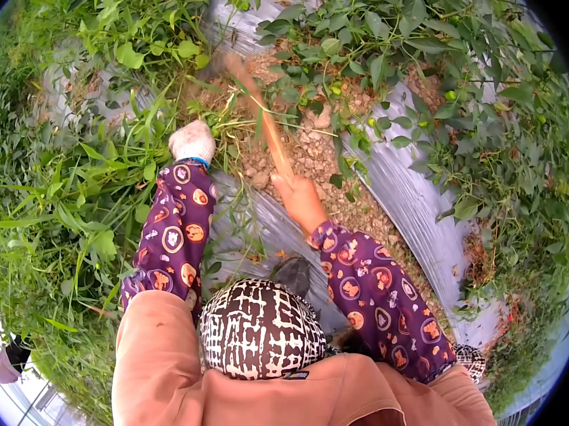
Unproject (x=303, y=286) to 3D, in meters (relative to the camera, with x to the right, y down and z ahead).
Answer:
(0.051, 0.188, 0.541)

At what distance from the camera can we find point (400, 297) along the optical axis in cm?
24.0

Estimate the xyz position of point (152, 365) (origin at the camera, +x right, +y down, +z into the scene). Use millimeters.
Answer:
(-117, 142, 136)

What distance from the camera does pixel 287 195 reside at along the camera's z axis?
1.323 ft

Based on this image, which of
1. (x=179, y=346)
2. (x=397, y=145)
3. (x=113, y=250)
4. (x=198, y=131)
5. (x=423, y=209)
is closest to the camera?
(x=179, y=346)

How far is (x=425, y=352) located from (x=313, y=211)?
293 millimetres

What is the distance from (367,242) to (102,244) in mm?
441

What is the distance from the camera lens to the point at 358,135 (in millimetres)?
413

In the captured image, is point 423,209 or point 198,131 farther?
point 423,209

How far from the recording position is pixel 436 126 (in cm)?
38.2

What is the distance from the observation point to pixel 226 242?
0.52 meters

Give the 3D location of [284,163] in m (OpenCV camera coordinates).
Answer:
(0.000, -0.095, 0.416)

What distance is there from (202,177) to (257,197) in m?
0.18

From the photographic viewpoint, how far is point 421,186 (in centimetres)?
44.1

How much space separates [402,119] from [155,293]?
0.54 m

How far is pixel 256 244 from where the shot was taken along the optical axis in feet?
1.66

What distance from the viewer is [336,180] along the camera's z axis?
1.456ft

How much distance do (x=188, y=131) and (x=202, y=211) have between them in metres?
0.21

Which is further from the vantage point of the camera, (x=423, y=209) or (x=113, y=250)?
(x=423, y=209)

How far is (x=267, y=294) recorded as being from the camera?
0.20m

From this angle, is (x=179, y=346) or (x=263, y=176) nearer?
(x=179, y=346)

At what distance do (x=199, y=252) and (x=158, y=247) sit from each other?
60 millimetres

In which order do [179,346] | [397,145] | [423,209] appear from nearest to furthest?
[179,346] < [397,145] < [423,209]
